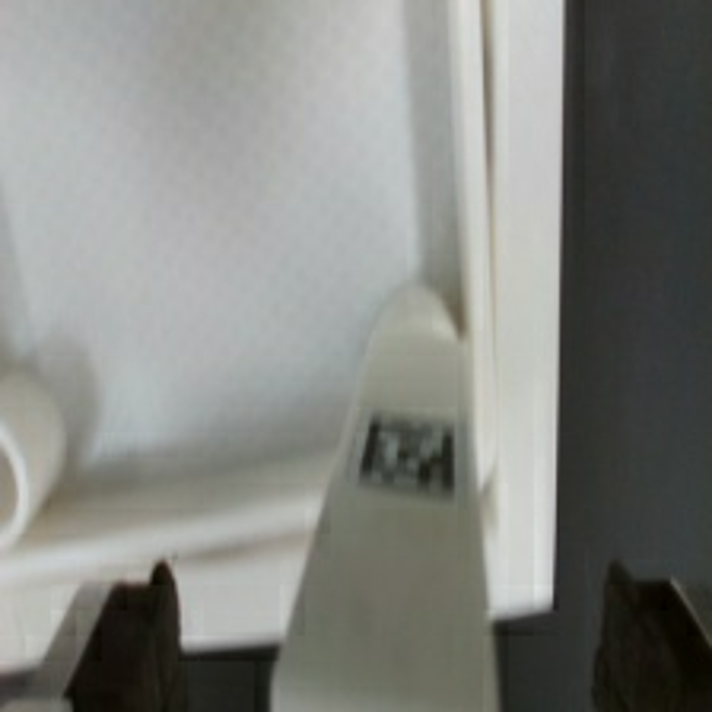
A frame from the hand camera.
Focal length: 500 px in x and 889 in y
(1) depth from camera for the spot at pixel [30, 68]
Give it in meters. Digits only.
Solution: 0.185
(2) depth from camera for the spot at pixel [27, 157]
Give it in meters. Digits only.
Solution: 0.191
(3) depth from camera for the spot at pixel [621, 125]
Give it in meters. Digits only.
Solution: 0.183
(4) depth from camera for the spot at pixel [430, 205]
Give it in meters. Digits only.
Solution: 0.190
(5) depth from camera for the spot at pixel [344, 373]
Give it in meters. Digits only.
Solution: 0.202
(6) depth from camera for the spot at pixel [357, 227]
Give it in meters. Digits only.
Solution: 0.192
